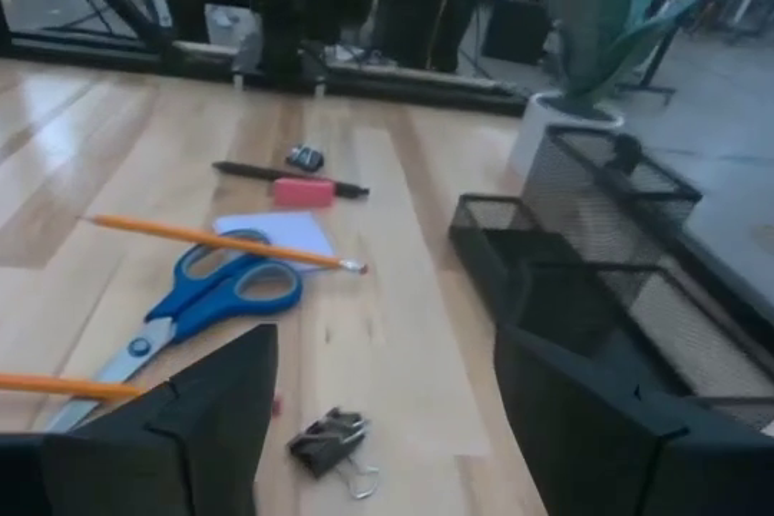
- Suppose a cable pulls the black pen located at (349, 191) and the binder clip located at (327, 443) toward the lens at the same speed. Does the black pen located at (349, 191) arrive first?
- no
- Of the binder clip located at (327, 443) and the scissors located at (208, 298), how many sit further left in the photo than the scissors located at (208, 298): one or none?
- none
- From this camera angle, which side of the black pen located at (349, 191) should you search to find the pencil located at (109, 221): left or right?
- left
- If a plate must go to the right of both the pencil located at (109, 221) and the binder clip located at (327, 443) in the image, which one must it go beside, the binder clip located at (327, 443) or the pencil located at (109, 221)?
- the binder clip
